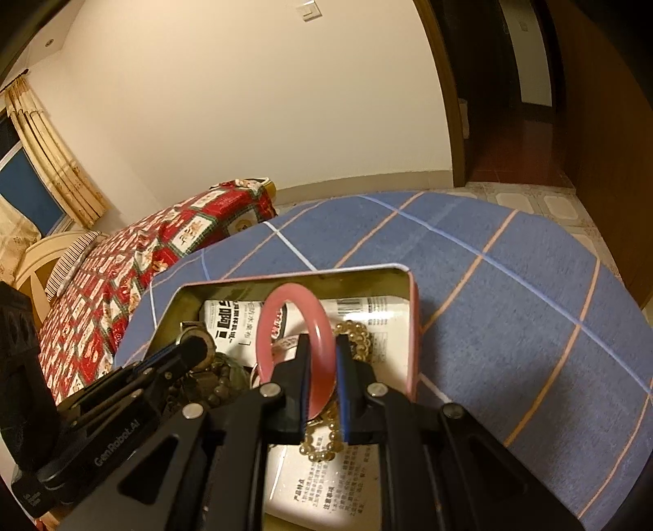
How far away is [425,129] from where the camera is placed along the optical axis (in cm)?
94.6

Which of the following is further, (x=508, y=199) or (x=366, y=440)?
(x=508, y=199)

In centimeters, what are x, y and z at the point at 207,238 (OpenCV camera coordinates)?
(-18.8, -6.8, 38.7)

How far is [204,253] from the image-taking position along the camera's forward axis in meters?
0.31

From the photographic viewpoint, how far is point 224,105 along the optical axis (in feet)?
3.51

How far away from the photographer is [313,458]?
116 millimetres

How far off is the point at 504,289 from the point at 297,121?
1279 mm

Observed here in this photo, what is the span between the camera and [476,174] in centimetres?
112.7

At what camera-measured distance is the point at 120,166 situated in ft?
4.85

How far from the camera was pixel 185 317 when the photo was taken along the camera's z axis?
20.8 cm

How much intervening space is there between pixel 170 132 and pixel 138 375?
177.9 centimetres

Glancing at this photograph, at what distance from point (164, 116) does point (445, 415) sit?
6.157 ft

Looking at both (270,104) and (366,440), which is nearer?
(366,440)

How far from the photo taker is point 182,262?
1.023 ft

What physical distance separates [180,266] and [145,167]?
6.508ft

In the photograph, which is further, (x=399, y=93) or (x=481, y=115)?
(x=481, y=115)

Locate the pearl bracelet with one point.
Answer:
(355, 335)

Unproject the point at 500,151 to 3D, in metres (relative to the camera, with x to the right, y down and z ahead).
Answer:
(1.241, -0.869, 1.205)

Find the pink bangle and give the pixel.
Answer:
(285, 323)
